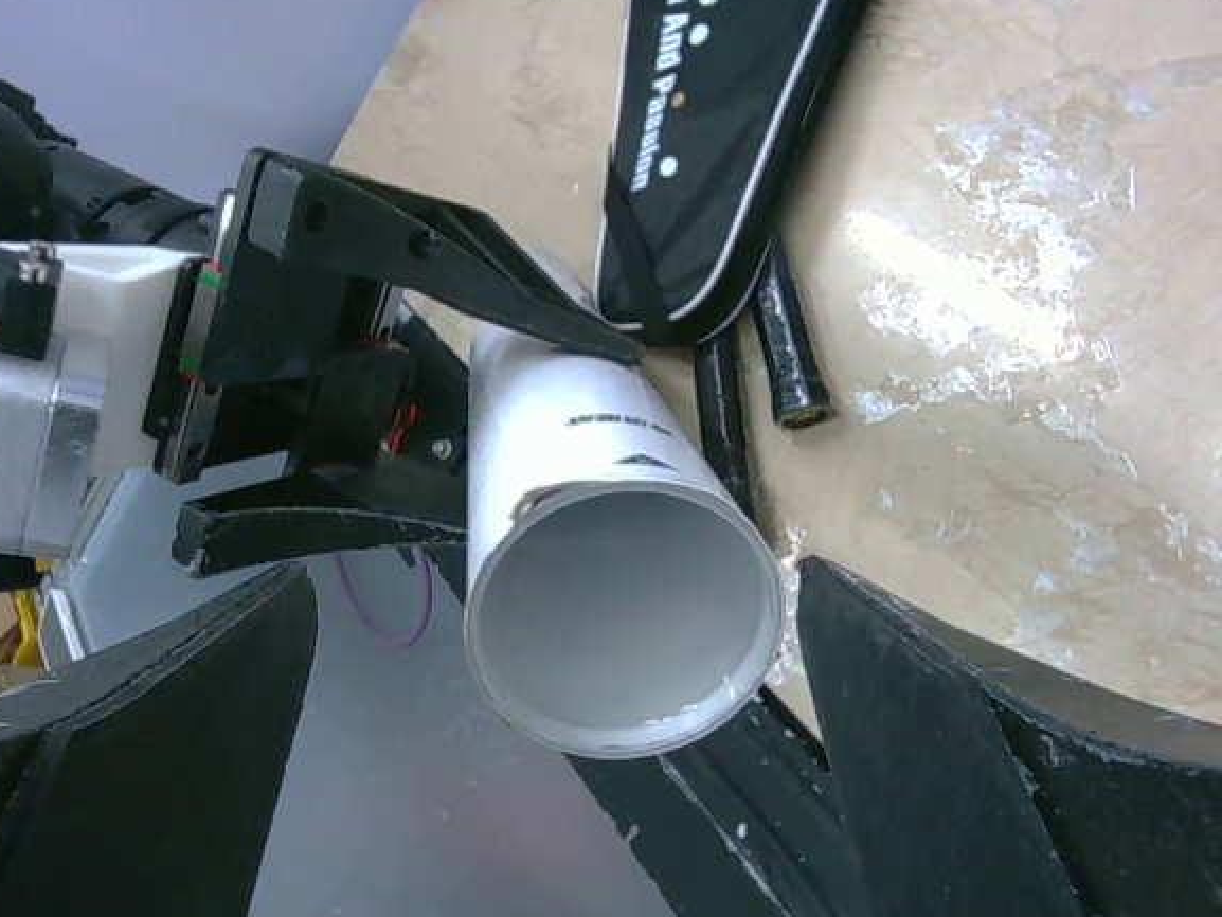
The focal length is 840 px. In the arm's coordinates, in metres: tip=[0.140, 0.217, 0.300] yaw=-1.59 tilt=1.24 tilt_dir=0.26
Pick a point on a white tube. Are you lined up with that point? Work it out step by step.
White tube: pixel (625, 596)
Going straight down, the gripper lands at: (693, 597)
Error right in the picture ~ -0.014 m
Error up in the picture ~ 0.001 m
Picture right, in the arm's axes = (cos(yaw), sin(yaw)) = (cos(-1.59), sin(-1.59)) = (-0.019, -1.000)
Picture up, in the arm's axes = (-sin(yaw), cos(yaw)) = (1.000, -0.019)
Move = error right * picture right + error up * picture up = -0.014 * (-0.019, -1.000) + 0.001 * (1.000, -0.019) = (0.001, 0.014) m
Goal = tip + move = (0.140, 0.217) + (0.001, 0.014) = (0.141, 0.231) m
Length of the move = sqrt(0.001**2 + 0.014**2) = 0.014 m
Lined up (within 0.02 m)? 0.014 < 0.02, so yes
